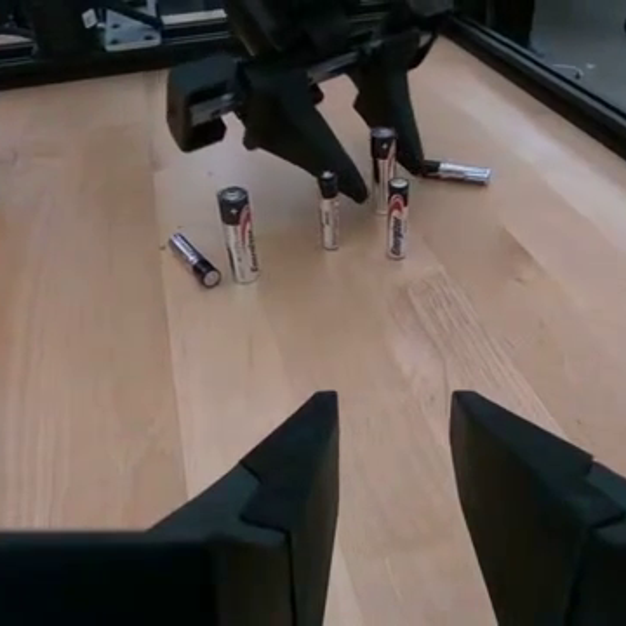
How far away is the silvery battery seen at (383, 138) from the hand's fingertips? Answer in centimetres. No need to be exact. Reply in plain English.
Approximately 22 centimetres.
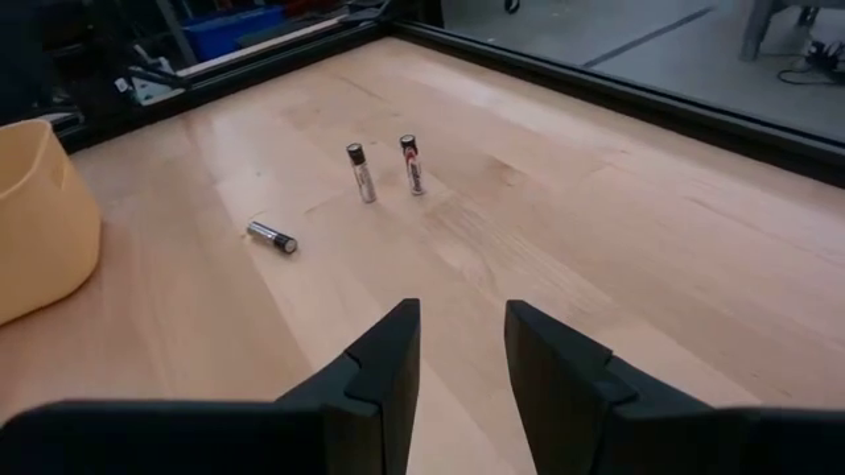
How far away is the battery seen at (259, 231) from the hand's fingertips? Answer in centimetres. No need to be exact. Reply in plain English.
Approximately 22 centimetres.
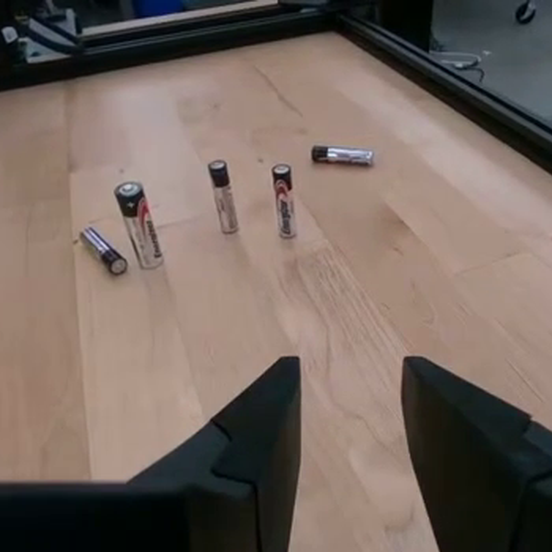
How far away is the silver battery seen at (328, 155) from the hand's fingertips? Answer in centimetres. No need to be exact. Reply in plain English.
Approximately 27 centimetres.
